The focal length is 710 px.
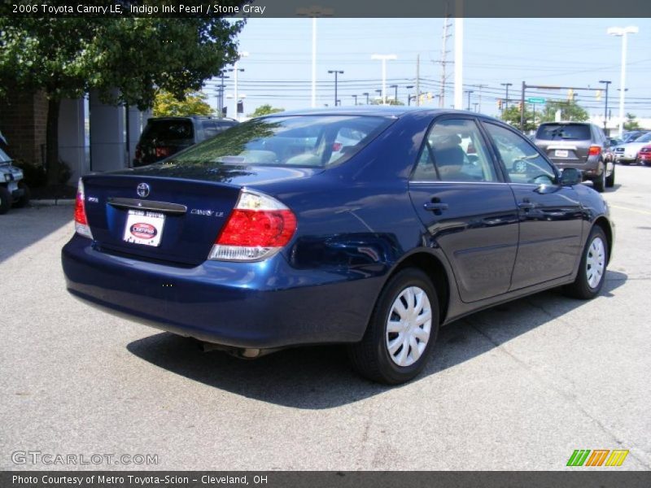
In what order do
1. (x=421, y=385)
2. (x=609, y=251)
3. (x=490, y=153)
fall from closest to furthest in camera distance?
(x=421, y=385)
(x=490, y=153)
(x=609, y=251)

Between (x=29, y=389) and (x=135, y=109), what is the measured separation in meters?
21.6

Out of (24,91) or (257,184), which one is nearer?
(257,184)

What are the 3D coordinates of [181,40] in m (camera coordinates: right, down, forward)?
(-2.63, -3.73, 12.93)

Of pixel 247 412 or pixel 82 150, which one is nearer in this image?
pixel 247 412

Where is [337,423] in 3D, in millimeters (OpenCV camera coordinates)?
(63, 952, 3744)

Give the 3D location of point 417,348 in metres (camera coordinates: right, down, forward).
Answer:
(0.57, 0.65, 4.36)

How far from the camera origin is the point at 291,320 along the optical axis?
11.8 feet

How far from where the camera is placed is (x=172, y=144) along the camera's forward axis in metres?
15.6

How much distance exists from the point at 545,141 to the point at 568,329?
12.9m

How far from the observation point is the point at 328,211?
379 centimetres

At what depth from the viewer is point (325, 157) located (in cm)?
427

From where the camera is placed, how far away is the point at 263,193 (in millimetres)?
3615

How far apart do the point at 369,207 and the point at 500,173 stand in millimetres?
1663

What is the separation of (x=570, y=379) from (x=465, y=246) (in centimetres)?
107

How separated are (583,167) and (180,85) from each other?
9656 millimetres

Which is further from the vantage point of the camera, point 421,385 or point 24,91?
point 24,91

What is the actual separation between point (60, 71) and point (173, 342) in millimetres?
8719

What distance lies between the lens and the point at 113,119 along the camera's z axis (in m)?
20.1

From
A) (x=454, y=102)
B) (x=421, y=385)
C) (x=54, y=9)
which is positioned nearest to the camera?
(x=421, y=385)

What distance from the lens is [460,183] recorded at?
4781mm

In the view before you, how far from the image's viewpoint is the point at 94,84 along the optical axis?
1216 cm

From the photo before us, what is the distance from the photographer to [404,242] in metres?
4.13
